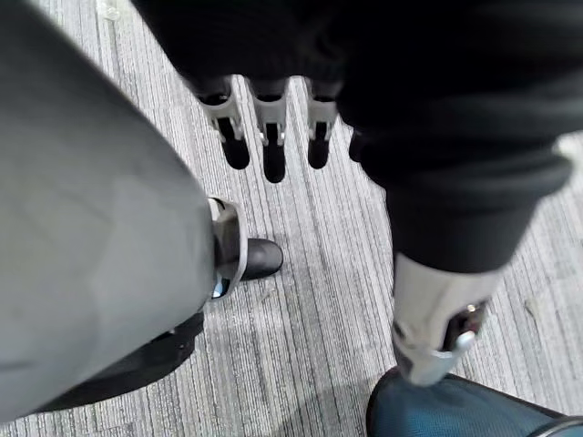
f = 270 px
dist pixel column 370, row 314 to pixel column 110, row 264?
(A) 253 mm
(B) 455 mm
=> B
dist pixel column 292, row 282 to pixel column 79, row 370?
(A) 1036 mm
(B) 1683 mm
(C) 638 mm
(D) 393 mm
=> D
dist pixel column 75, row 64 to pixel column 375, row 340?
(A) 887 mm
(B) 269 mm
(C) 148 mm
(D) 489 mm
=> D
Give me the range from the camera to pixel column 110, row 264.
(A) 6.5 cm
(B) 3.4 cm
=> A
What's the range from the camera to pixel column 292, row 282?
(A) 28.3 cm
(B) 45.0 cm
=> B
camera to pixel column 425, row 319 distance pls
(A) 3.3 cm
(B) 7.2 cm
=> B
